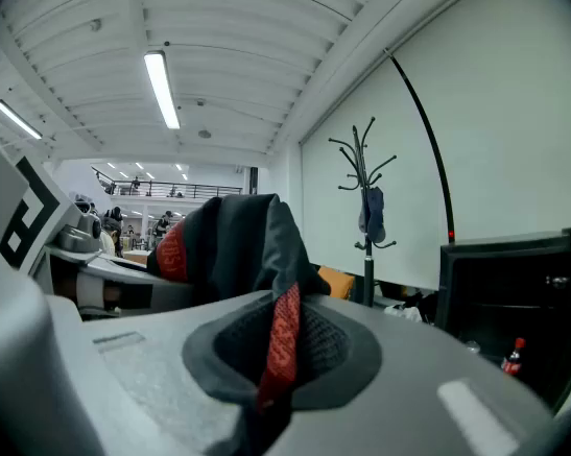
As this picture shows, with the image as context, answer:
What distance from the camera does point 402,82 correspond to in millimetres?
728

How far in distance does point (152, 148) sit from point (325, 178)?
340.2cm

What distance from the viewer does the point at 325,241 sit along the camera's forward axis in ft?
5.81

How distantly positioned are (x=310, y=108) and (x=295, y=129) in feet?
1.58

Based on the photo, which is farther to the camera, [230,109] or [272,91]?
[230,109]

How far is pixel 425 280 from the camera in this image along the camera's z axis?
29.50 inches

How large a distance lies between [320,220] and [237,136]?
2210mm

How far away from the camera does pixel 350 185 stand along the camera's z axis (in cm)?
139.1

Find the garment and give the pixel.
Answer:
[278, 339]

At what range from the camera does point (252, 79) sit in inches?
55.45

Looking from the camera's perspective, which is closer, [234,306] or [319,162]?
[234,306]

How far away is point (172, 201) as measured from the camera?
5.61 m

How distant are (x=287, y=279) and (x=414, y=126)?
128.4 cm

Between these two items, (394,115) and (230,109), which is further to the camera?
(230,109)

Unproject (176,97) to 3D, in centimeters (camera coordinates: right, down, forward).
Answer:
(-147.7, -170.8, 144.9)

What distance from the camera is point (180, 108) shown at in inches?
65.10

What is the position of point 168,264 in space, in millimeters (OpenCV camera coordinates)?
(-111, 37, 131)

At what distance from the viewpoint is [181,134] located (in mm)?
2309
